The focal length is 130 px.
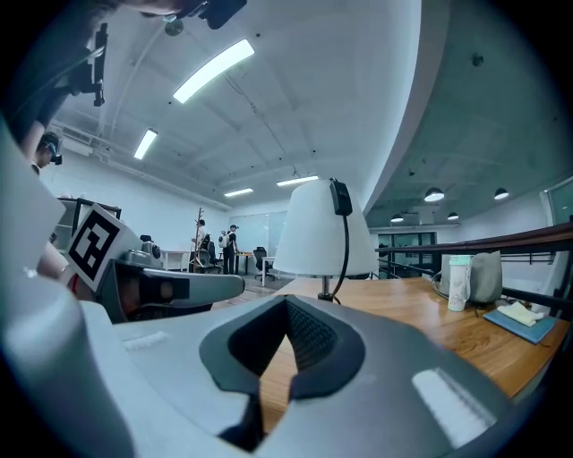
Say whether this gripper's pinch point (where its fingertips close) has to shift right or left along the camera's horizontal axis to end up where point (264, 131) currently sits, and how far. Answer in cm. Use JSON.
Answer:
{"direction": "left", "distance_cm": 53.6}

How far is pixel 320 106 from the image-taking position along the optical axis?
2.053 metres

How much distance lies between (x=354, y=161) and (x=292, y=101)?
2.506 metres

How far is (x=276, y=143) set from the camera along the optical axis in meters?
3.205

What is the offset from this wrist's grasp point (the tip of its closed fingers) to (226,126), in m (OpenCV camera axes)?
(-1.409, -2.393, 2.437)

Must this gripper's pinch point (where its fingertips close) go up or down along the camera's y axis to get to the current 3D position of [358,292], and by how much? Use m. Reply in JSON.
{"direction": "down", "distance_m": 0.304}

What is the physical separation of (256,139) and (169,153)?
9.259 feet

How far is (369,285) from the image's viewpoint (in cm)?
75.4

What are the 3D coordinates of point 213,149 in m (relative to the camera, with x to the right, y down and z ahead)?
(-2.108, -2.226, 3.276)

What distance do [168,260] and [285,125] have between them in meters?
4.806

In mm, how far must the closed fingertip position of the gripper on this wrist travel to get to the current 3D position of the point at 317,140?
3769

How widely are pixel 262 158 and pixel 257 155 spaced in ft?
0.798

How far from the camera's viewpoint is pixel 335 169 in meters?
4.062

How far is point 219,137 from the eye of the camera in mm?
2846

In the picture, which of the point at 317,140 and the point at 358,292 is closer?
the point at 358,292

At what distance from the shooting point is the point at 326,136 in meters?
2.847

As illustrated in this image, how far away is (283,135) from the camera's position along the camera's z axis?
9.563 feet

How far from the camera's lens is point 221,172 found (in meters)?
4.469

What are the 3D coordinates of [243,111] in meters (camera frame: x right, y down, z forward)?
(-0.911, -2.396, 2.203)

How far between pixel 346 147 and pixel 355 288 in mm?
3639

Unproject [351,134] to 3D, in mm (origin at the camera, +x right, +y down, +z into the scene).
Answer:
(1517, -2210, 2664)

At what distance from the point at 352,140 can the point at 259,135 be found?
231.7 centimetres

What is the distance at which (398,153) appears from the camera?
52.31 inches
